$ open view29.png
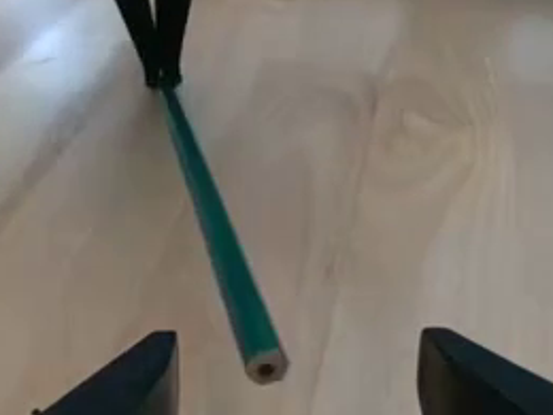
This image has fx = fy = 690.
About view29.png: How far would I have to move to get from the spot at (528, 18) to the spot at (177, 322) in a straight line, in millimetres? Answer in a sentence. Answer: The 3D distance between the spot at (528, 18) and the spot at (177, 322) comes to 230 mm.
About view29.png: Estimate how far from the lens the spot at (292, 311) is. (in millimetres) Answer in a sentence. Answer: By my estimate, the spot at (292, 311) is 167 mm from the camera.
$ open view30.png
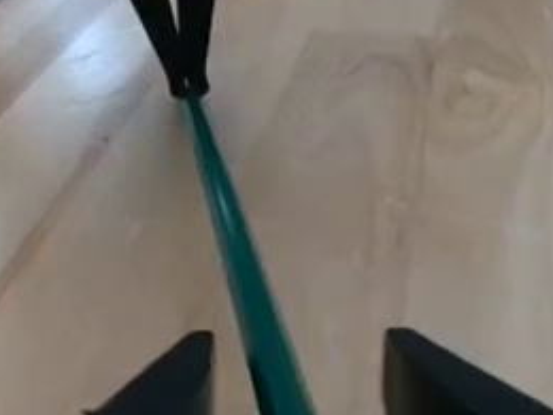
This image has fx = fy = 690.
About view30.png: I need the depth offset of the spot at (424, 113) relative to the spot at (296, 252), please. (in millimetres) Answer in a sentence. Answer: From the viewpoint, the spot at (424, 113) is farther than the spot at (296, 252) by approximately 46 mm.
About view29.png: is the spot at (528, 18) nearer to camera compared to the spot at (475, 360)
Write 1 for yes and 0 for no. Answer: 0
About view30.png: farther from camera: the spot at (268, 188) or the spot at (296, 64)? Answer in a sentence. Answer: Of the spot at (268, 188) and the spot at (296, 64), the more distant from the viewpoint is the spot at (296, 64).
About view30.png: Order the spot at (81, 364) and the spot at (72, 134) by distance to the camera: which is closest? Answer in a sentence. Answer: Comparing the spot at (81, 364) and the spot at (72, 134), the smaller distance from the camera belongs to the spot at (81, 364).
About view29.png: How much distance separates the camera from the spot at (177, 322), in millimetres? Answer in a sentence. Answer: The spot at (177, 322) has a depth from the camera of 161 mm.
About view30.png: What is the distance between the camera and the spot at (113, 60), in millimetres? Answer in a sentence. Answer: The spot at (113, 60) is at a depth of 257 mm.
